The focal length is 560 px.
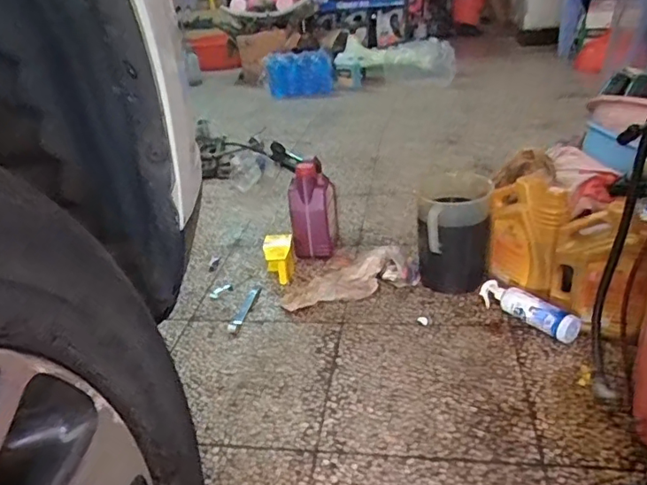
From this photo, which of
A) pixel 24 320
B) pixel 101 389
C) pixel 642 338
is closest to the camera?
pixel 24 320

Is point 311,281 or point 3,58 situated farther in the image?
point 311,281

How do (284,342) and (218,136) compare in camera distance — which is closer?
(284,342)

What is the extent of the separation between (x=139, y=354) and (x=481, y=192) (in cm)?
120.5

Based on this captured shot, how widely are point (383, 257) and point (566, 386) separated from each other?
541 mm

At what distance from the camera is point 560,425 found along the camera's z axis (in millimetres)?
1003

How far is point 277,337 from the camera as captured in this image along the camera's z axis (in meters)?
1.29

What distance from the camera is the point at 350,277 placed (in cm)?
143.0

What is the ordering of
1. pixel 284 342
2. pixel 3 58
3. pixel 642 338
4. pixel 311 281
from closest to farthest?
pixel 3 58, pixel 642 338, pixel 284 342, pixel 311 281

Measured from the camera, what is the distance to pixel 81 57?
0.45 m

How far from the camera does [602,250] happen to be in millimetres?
1146

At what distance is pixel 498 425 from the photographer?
39.99 inches

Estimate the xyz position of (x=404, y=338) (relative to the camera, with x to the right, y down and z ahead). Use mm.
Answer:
(179, 213, 1244)

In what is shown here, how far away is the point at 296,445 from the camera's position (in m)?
1.01

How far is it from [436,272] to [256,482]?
2.348 feet

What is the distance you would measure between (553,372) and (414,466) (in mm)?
363

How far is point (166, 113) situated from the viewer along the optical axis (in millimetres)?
450

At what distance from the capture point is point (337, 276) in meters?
1.46

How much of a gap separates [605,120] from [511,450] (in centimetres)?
88.4

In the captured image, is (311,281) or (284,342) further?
(311,281)

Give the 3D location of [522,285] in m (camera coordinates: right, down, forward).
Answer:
(0.478, 0.103, 1.345)

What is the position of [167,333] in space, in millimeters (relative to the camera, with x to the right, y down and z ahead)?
(-373, 217, 1342)

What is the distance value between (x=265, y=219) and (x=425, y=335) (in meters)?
0.73
